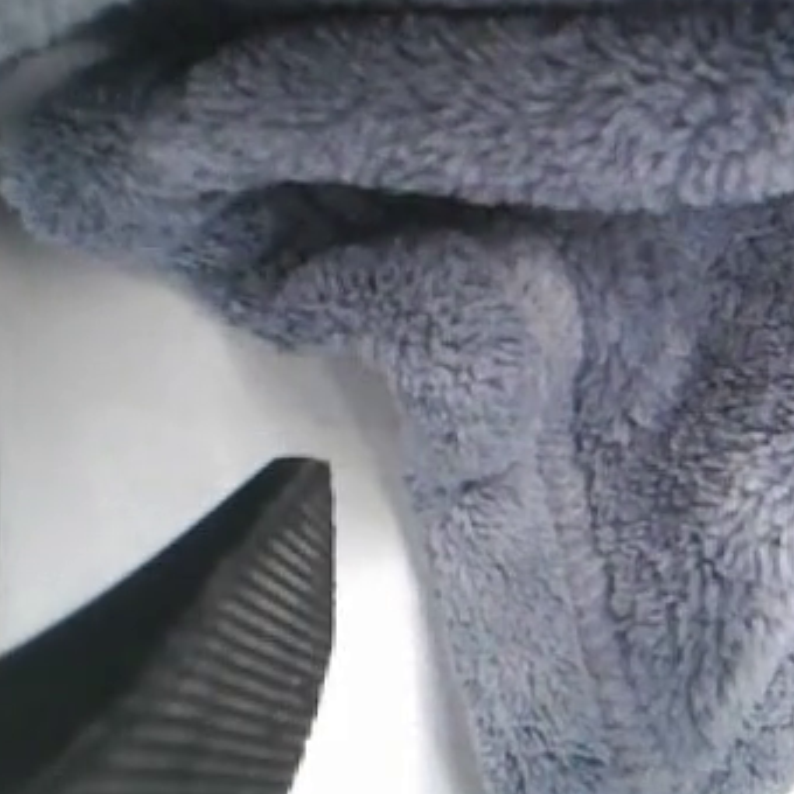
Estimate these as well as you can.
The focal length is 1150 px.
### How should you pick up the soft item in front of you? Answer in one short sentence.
Pinch a raised fold or edge firmly between your fingers and lift slowly.

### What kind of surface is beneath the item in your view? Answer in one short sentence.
It is on a plain white surface.

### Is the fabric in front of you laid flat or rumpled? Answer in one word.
Rumpled

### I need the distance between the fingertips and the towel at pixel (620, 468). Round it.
Around 3 cm

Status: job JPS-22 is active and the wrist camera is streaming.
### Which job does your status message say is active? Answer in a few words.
Job JPS-22

